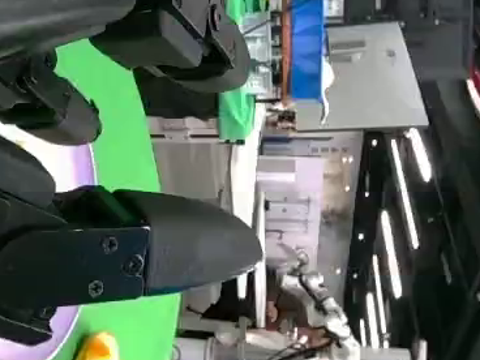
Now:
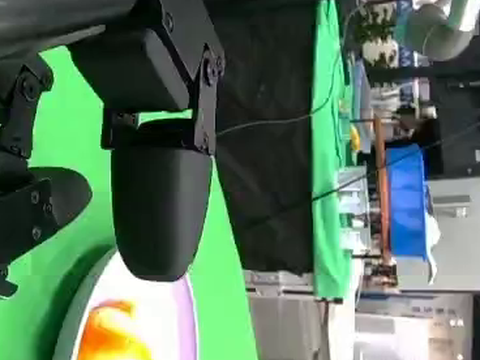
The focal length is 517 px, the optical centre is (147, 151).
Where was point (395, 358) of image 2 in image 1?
[294, 192]
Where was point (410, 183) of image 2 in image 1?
[310, 28]
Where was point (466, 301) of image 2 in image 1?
[357, 141]
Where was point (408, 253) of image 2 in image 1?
[305, 96]
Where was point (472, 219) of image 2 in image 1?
[365, 63]
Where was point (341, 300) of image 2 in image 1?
[243, 141]
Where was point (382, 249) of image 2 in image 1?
[282, 93]
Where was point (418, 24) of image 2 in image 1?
out of view
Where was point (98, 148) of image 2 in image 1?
out of view
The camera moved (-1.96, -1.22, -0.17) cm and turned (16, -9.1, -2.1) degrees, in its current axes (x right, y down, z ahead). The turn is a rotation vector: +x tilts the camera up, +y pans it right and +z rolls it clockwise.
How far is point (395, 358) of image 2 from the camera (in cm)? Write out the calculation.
Match in image 1: (294, 192)
Lens distortion: small
Without the rotation = (294, 192) rotated by (-16, 9.1, 2.1) degrees = (397, 361)
Disparity in y = 361 - 358 = 3 px, too small to triangulate
Depth: about 547.0 cm
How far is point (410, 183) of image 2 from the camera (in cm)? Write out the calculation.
Match in image 1: (310, 28)
Lens distortion: small
Without the rotation = (310, 28) rotated by (-16, 9.1, 2.1) degrees = (403, 180)
Disparity in x = 403 - 410 = -7 px, too small to triangulate
Depth: about 109.0 cm
